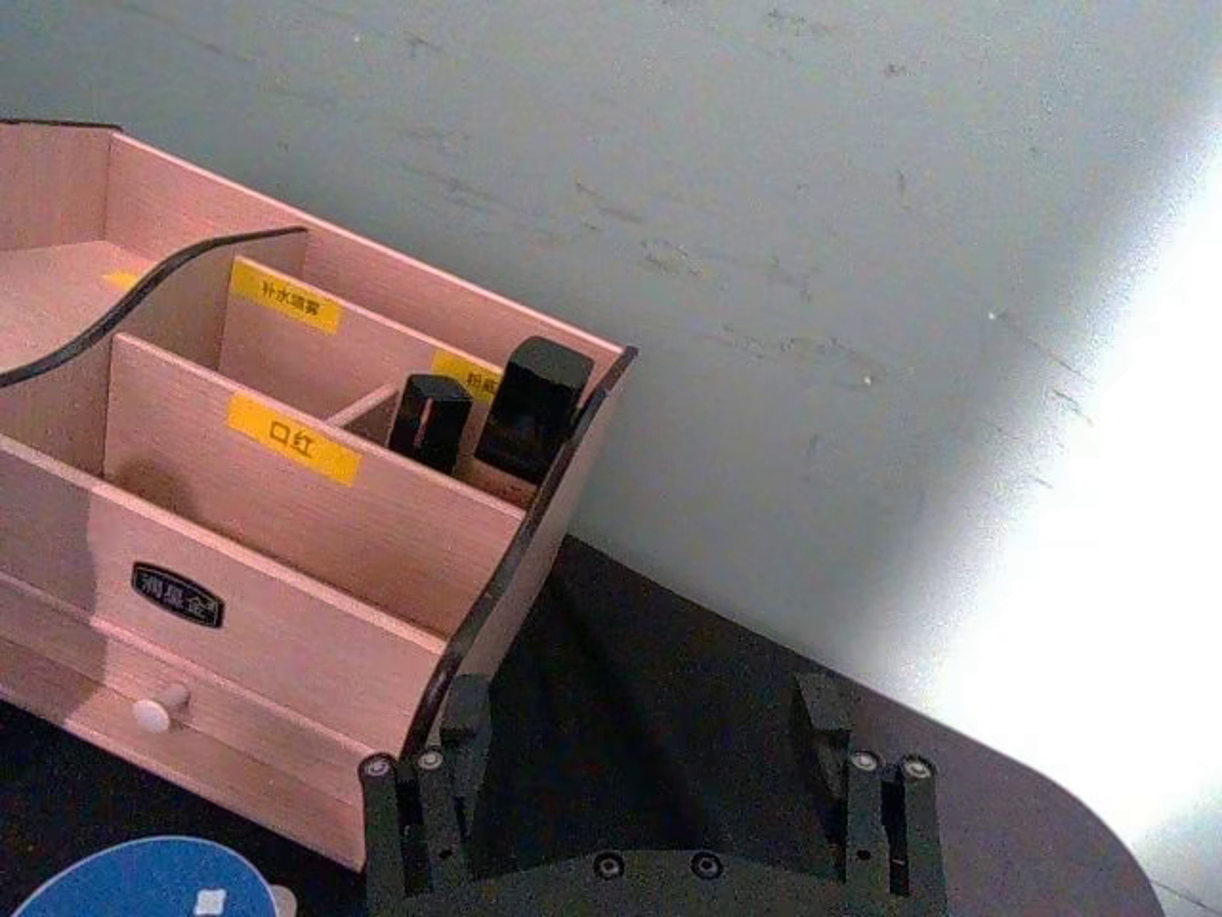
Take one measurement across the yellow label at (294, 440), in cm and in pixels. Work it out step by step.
Actual size ≈ 5.1 cm
Endpoints: (229, 407), (356, 473)
Size in the image = √((356 − 229)² + (473 − 407)²) = 143 px
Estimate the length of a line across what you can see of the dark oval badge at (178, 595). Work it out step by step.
Actual size ≈ 3.1 cm
Endpoints: (132, 572), (223, 617)
Size in the image = √((223 − 132)² + (617 − 572)²) = 102 px
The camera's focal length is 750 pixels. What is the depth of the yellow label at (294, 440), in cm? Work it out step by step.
Distance = focal length × actual size ÷ size in the image = 750 × 5.1 ÷ 143 = 26.7 cm
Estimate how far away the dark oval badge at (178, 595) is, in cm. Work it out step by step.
Distance = focal length × actual size ÷ size in the image = 750 × 3.1 ÷ 102 = 22.8 cm
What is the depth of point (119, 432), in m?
0.276
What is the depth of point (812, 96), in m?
0.342
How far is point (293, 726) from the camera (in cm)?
23.7
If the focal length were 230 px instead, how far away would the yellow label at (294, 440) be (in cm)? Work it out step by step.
Distance = focal length × actual size ÷ size in the image = 230 × 5.1 ÷ 143 = 8.2 cm
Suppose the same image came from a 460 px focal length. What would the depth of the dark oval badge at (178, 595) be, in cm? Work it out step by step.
Distance = focal length × actual size ÷ size in the image = 460 × 3.1 ÷ 102 = 14.0 cm
